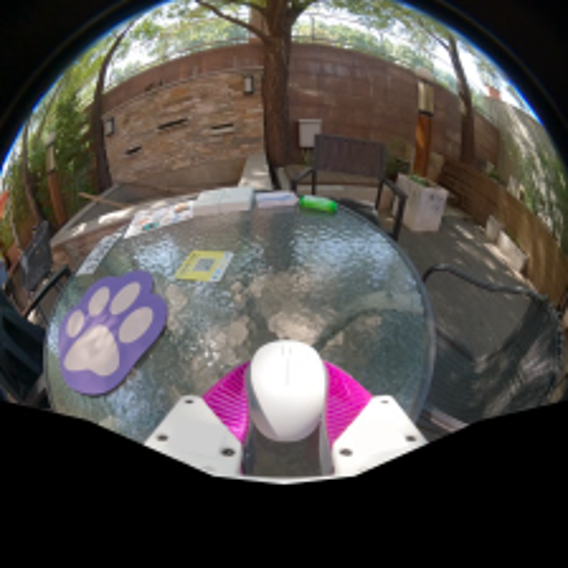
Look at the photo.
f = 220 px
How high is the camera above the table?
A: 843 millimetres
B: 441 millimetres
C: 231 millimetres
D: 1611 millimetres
C: 231 millimetres
